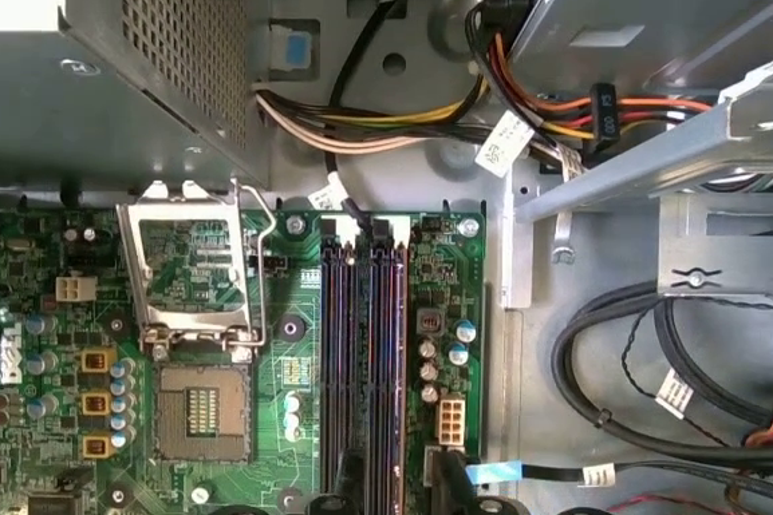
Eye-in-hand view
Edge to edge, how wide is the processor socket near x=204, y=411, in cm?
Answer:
4.0 cm
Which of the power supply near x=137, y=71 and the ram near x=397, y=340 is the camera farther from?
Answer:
the ram
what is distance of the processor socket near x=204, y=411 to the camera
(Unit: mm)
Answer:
226 mm
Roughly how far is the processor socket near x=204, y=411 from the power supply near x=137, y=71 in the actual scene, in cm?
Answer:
15.5 cm
